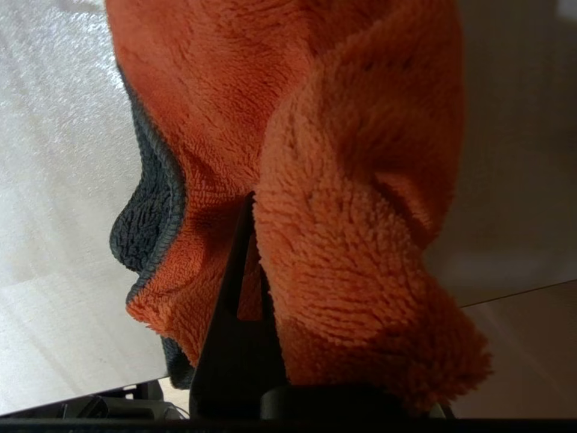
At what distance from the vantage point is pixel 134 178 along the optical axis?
15.5 cm

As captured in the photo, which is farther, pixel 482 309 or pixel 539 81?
pixel 482 309

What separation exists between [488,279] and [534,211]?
0.035 m

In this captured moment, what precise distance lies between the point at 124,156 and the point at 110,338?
9.4 cm

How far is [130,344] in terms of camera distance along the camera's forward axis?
0.187 meters

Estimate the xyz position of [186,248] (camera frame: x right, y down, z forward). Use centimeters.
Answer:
(-3.4, 1.0, 12.6)

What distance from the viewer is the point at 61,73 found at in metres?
0.137

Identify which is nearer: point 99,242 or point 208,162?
point 208,162

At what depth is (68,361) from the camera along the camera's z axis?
0.190 metres

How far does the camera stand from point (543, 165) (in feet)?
0.529

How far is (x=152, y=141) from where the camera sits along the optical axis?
0.120 m

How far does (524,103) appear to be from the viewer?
152mm

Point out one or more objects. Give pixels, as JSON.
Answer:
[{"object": "cloth", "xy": [344, 181]}]

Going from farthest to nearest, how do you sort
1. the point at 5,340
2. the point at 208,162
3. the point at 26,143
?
1. the point at 5,340
2. the point at 26,143
3. the point at 208,162

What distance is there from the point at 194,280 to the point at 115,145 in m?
0.066

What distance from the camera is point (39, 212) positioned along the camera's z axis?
0.517 ft

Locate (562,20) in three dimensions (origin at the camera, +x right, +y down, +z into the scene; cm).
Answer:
(9.4, -6.8, 14.1)

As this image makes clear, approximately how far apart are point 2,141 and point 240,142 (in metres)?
0.103
